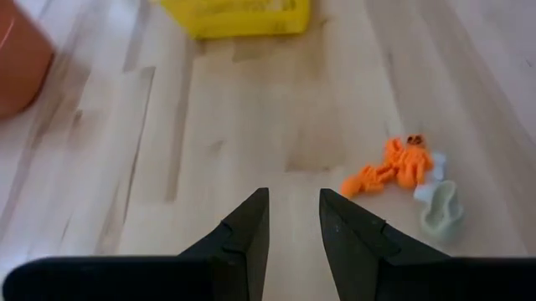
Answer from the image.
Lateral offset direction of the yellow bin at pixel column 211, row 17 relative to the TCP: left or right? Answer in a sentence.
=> For alignment with the yellow bin at pixel column 211, row 17, the direction of travel is left.
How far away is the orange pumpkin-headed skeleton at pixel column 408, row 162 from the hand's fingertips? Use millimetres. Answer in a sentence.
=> The distance separating the orange pumpkin-headed skeleton at pixel column 408, row 162 from the fingertips is 95 mm.
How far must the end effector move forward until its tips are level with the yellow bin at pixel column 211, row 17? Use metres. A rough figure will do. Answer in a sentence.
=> In the gripper's forward direction, the gap from the tips to the yellow bin at pixel column 211, row 17 measures 0.19 m.
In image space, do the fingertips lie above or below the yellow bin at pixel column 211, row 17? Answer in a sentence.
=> The fingertips appear below the yellow bin at pixel column 211, row 17 in the photo.
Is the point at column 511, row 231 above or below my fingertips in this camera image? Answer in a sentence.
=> In the camera image, the point at column 511, row 231 is below the fingertips.
